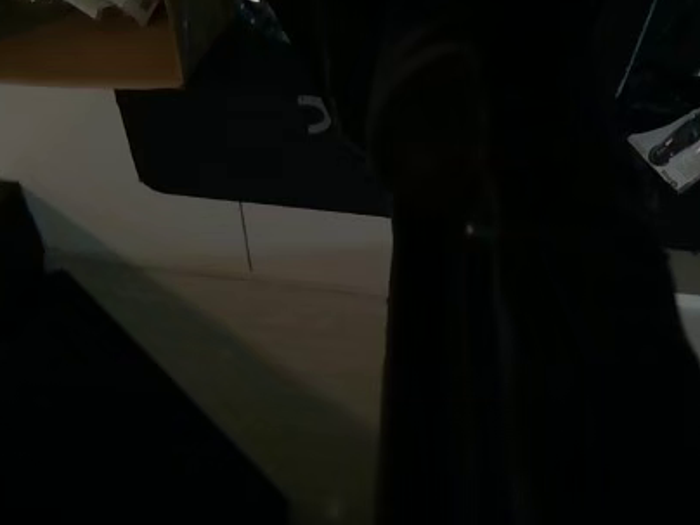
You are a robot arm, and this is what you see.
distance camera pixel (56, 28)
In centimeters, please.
59.3
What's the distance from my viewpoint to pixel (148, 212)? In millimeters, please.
793
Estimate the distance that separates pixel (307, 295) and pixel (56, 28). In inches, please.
15.8
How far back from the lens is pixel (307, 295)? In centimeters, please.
84.1
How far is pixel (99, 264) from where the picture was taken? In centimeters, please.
85.9
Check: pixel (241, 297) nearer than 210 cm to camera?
yes
